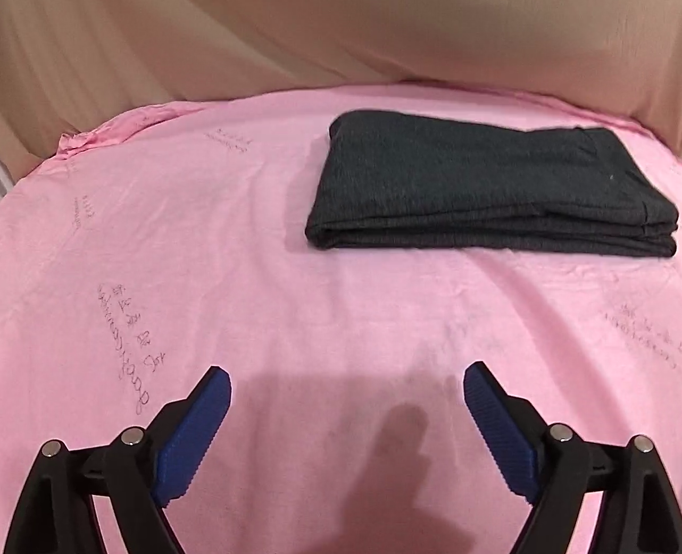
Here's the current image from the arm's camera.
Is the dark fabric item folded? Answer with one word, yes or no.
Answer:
Yes
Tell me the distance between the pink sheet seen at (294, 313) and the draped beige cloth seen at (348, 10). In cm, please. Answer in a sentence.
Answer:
I'd say 31.4 cm.
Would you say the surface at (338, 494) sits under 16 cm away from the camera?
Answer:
Yep
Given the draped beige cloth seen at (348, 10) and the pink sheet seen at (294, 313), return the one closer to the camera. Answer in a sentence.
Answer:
The pink sheet is nearer.
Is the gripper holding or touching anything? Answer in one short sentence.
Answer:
No, the gripper is open and isn't holding or touching anything.
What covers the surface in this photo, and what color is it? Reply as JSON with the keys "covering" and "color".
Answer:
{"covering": "cloth", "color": "pink"}
